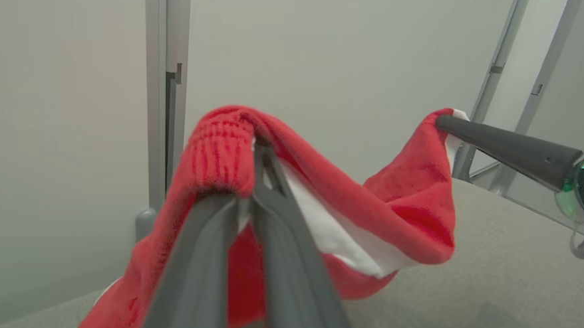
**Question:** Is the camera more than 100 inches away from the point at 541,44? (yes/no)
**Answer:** no

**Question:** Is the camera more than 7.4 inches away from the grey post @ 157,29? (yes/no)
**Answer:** yes

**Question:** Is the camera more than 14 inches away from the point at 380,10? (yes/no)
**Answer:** yes

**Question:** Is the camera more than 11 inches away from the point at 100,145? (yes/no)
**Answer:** yes

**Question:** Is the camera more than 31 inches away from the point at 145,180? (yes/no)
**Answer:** no

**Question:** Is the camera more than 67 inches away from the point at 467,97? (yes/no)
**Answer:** no

